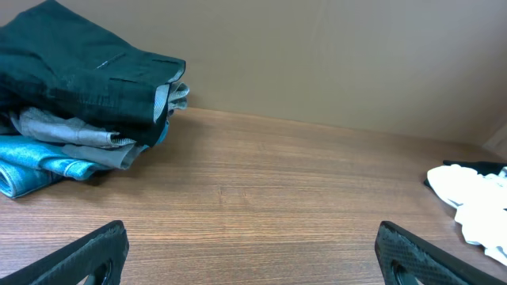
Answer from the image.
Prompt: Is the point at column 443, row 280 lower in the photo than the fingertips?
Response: yes

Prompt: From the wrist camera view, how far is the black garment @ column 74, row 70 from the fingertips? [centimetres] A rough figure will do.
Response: 30

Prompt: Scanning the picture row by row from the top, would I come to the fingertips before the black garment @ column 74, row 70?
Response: no

